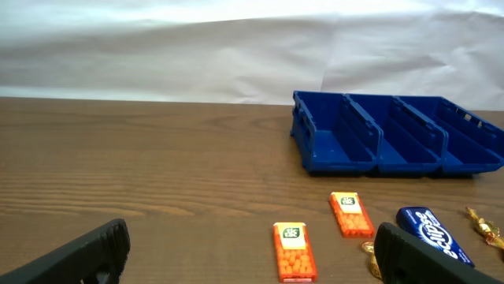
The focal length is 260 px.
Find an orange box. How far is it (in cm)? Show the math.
Location: (294, 255)
Edge pixels: (276, 254), (311, 250)
Size in the image = √((311 - 276)² + (254 - 250)²) = 35 px
Actual size ≈ 3.7 cm
Distance = focal length · actual size / size in the image = 260 · 3.7 / 35 = 27.5 cm
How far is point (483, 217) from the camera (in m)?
0.340
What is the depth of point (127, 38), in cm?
54.3
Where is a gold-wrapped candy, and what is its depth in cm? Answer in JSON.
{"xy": [368, 245], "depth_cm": 29.1}
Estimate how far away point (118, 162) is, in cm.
40.5
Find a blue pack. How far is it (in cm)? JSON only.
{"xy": [417, 220], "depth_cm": 30.3}
